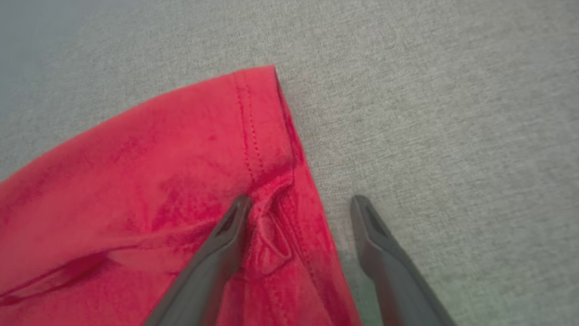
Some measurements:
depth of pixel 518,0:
0.110 m
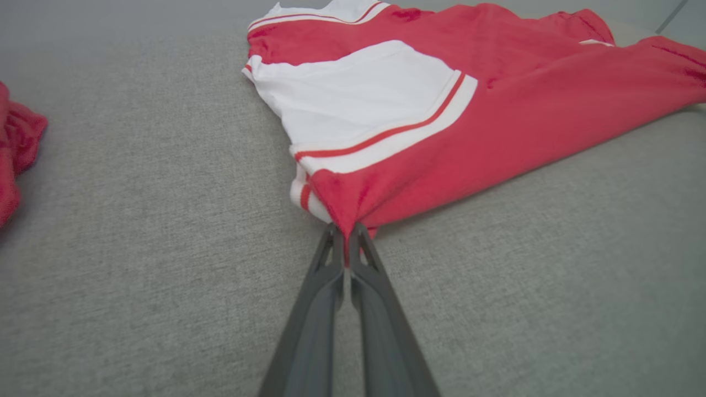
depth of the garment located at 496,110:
0.187 m
